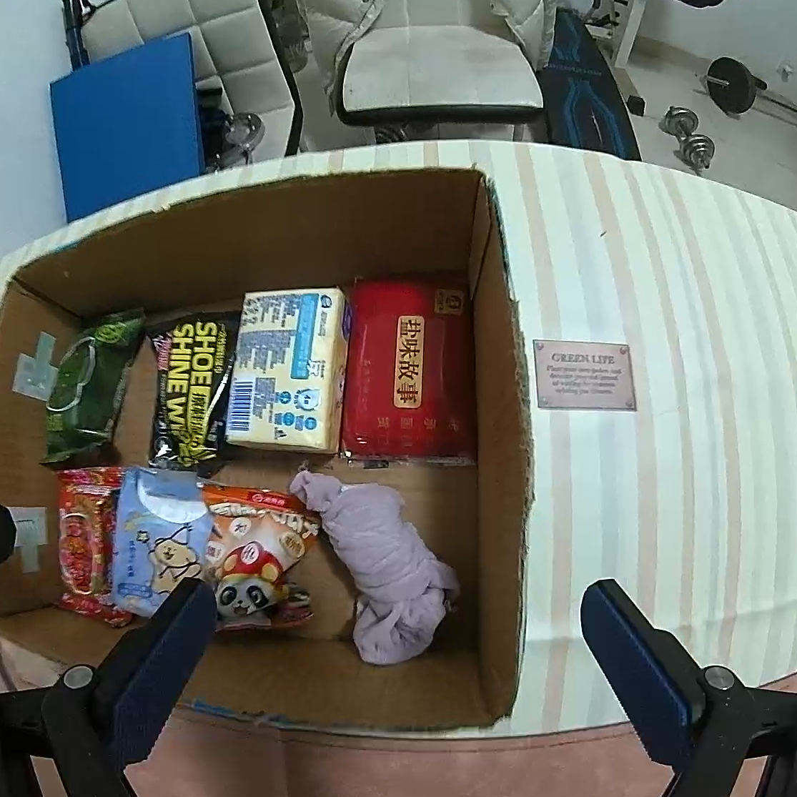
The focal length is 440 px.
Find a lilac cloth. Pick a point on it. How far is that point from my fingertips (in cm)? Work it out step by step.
Where the fingertips would meet: pixel (403, 575), depth ≈ 12.9 cm
Lilac cloth: pixel (391, 565), depth ≈ 21.7 cm
Forward = object depth − fingertip depth = 21.7 − 12.9 = 8.8 cm
Right of the fingertips ≈ -0.5 cm
Down from the fingertips ≈ 2.0 cm
Straight-line distance = √(forward² + right² + down²) = √(8.8² + (-0.5)² + 2.0²) = 9.0 cm
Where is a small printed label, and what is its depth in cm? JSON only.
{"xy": [585, 374], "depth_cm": 26.8}
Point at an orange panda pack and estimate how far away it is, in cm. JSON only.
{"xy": [257, 557], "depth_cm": 21.9}
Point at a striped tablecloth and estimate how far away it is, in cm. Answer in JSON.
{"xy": [721, 399], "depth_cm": 25.7}
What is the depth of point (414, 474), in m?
0.260
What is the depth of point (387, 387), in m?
0.252
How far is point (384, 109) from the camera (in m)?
0.652
